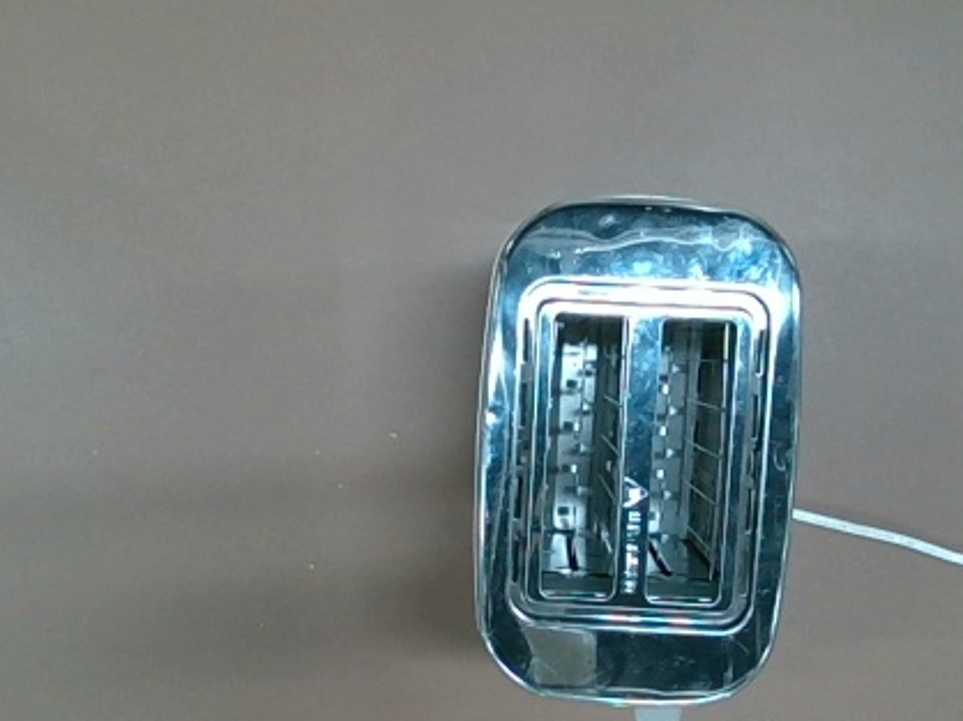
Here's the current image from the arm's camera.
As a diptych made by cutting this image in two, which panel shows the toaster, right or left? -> right
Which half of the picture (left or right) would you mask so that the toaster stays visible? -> left
